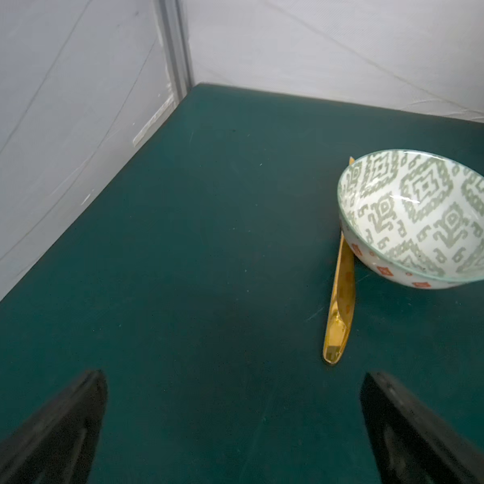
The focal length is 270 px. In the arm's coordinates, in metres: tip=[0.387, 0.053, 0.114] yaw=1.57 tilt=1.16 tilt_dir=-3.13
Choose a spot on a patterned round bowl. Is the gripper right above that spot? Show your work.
Patterned round bowl: pixel (430, 226)
Where the gripper would land: (241, 424)
Offset right in the picture ≈ 0.164 m
Offset up in the picture ≈ 0.129 m
Picture right, in the arm's axes = (cos(yaw), sin(yaw)) = (cos(1.57), sin(1.57)) = (0.001, 1.000)
Picture up, in the arm's axes = (-sin(yaw), cos(yaw)) = (-1.000, 0.001)
Move = offset right * picture right + offset up * picture up = 0.164 * (0.001, 1.000) + 0.129 * (-1.000, 0.001) = (-0.129, 0.164) m
New position = tip + move = (0.387, 0.053) + (-0.129, 0.164) = (0.258, 0.217) m
Length of the move = sqrt((-0.129)^2 + 0.164^2) = 0.209 m
Lined up (within 0.02 m)? 0.209 >= 0.02, so no
